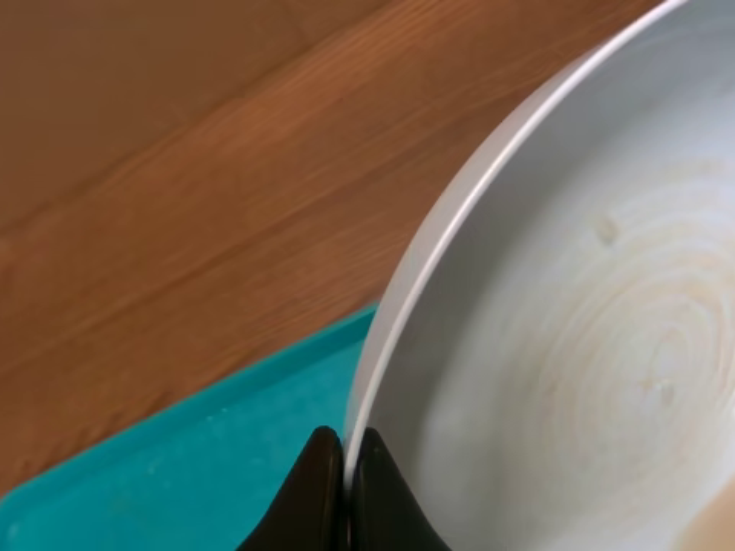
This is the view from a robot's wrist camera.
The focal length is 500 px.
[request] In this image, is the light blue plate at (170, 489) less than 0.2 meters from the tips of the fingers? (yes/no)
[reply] No.
